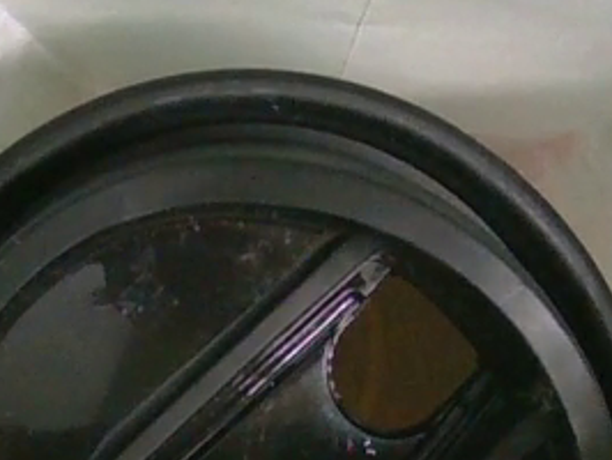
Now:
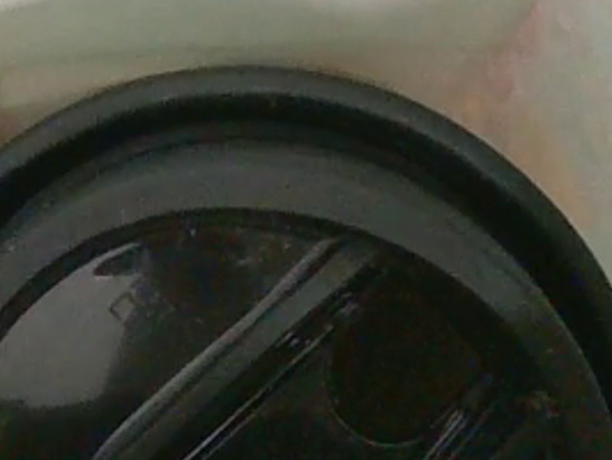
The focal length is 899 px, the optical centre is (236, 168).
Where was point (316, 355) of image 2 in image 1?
moved
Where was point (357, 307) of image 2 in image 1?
moved
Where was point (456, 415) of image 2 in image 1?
moved
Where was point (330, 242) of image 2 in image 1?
moved
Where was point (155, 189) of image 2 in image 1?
moved
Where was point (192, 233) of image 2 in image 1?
moved
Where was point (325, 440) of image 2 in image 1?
moved
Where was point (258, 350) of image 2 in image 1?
moved
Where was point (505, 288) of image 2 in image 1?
moved
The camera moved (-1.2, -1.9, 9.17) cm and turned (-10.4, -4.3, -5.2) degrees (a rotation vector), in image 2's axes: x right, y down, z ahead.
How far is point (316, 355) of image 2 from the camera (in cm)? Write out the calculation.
Same point in image 1: it moved, so can't triangulate
Depth ≈ 8.4 cm
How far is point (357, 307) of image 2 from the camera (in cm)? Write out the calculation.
Same point in image 1: it moved, so can't triangulate
Depth ≈ 8.4 cm
